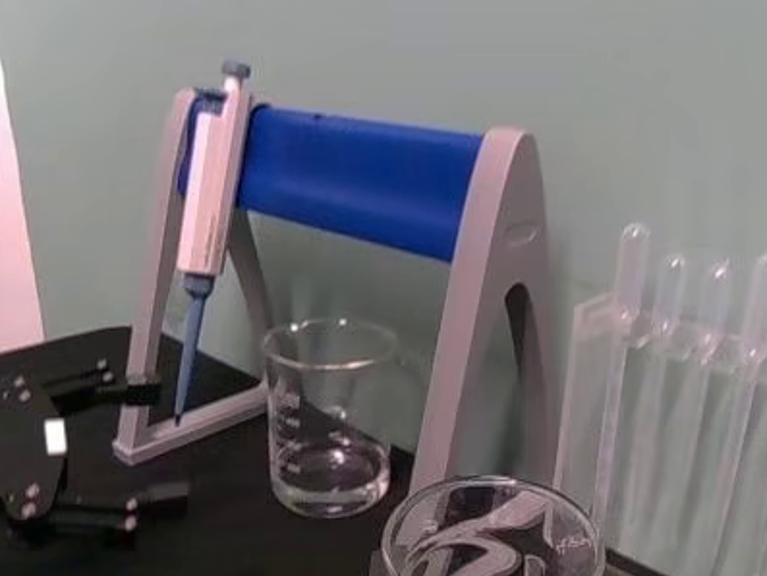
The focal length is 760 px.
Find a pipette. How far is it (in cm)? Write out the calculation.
Location: (215, 155)
Edge pixels: (177, 424), (230, 62)
Apparent size = √((230 − 177)² + (424 − 62)²) = 366 px
True size ≈ 23.8 cm
Depth = focal length × true size / apparent size = 760 × 23.8 / 366 = 49.4 cm
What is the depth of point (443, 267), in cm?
54.9
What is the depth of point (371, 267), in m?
0.598
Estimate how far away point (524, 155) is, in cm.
38.1
